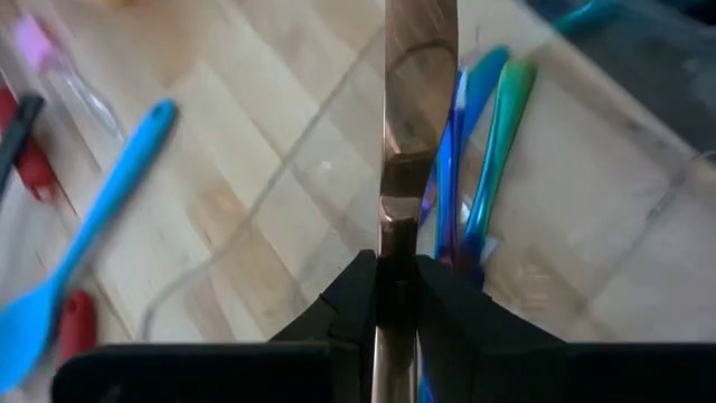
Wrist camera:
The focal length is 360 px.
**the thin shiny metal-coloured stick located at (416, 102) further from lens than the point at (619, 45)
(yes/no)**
no

